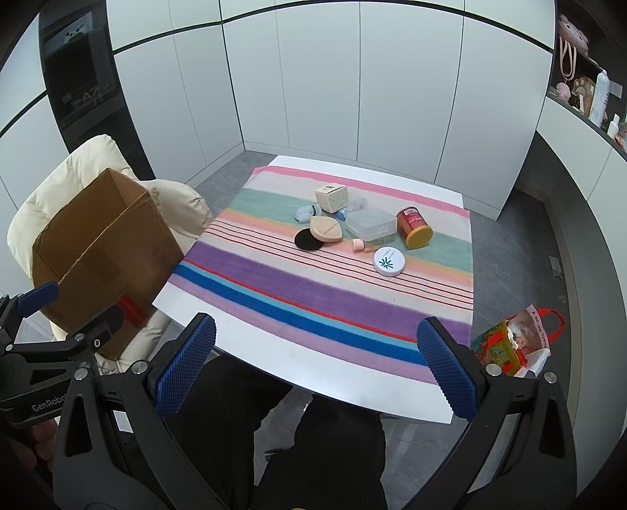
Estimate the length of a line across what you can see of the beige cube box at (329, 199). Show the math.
Real size ≈ 6.7 cm
Endpoints: (318, 204), (348, 191)
Size in the image = sqrt((348 - 318)^2 + (204 - 191)^2) = 33 px
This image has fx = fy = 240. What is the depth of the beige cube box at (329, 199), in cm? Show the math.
Depth = focal length * real size / size in the image = 240 * 6.7 / 33 = 48.7 cm
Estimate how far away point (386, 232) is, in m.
0.420
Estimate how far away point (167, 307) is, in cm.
37.5
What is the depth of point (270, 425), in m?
0.612
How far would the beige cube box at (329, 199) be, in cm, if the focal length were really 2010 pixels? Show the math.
Depth = focal length * real size / size in the image = 2010 * 6.7 / 33 = 408.1 cm
